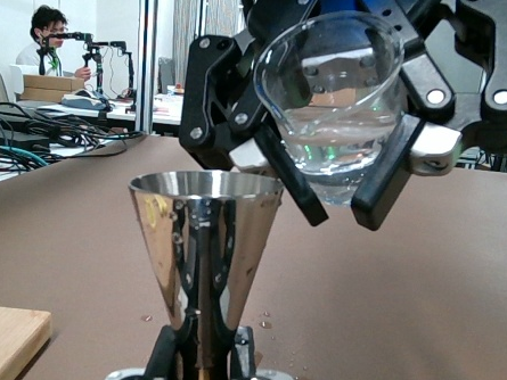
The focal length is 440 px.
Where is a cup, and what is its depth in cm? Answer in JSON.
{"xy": [327, 75], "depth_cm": 18.1}
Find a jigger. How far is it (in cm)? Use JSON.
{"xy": [205, 221], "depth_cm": 11.2}
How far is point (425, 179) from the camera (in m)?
1.033
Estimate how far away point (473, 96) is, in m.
0.175
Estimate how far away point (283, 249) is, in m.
0.510
